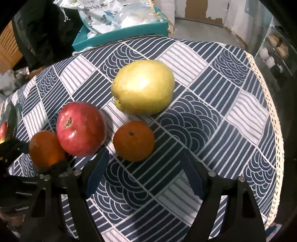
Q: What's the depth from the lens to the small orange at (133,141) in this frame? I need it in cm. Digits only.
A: 11.1
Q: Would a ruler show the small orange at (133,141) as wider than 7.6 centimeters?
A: No.
